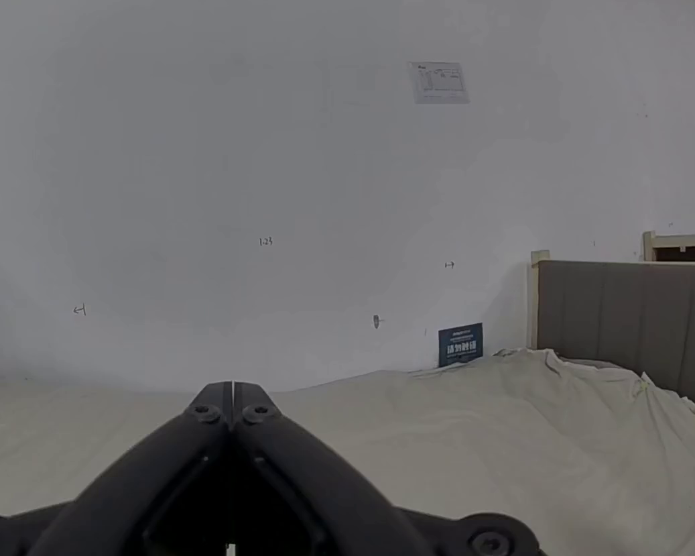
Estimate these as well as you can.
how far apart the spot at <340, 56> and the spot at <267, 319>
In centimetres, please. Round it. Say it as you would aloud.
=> Ninety-three centimetres
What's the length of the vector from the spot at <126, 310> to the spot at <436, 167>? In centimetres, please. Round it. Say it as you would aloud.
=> One hundred fifteen centimetres
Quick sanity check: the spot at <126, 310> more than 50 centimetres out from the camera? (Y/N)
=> Y
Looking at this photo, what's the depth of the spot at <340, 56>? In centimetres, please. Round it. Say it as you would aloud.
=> One hundred seventeen centimetres
